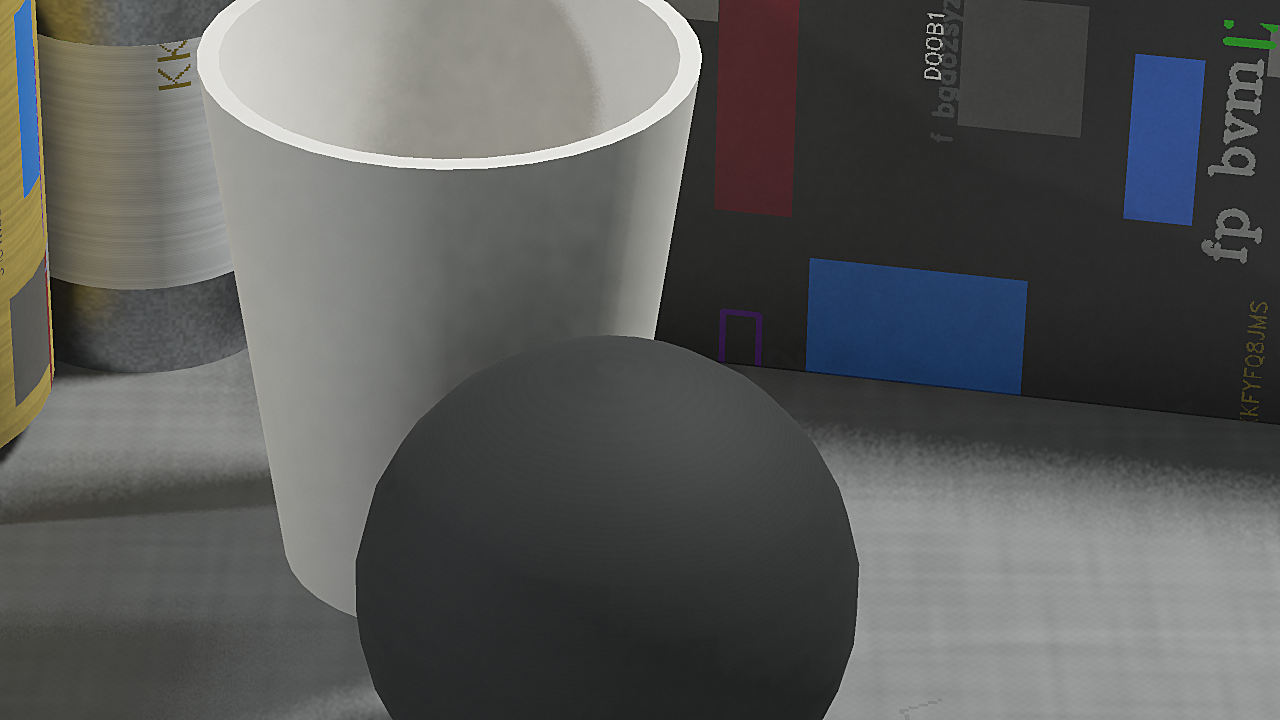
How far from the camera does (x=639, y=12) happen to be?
2.215ft

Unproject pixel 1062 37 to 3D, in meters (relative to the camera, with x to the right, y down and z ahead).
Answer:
(0.063, -0.048, 0.706)

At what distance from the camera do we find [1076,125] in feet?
2.339

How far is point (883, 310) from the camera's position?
0.735 meters

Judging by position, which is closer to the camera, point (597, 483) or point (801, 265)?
point (597, 483)

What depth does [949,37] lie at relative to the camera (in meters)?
0.710

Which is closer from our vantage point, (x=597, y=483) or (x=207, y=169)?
(x=597, y=483)

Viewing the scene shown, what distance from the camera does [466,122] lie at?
696 millimetres

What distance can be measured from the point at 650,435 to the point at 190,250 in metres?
0.152

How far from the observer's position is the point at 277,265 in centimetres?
65.0

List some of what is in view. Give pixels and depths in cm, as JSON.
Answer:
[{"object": "cup", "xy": [426, 239], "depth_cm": 63.5}]

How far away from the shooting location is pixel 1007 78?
0.711 meters

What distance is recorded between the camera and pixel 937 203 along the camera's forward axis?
2.375ft

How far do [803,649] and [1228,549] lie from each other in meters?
0.116

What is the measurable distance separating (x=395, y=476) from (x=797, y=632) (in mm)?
56

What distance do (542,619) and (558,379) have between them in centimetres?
3.4

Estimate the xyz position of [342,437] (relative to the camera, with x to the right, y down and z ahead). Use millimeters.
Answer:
(-42, 11, 660)
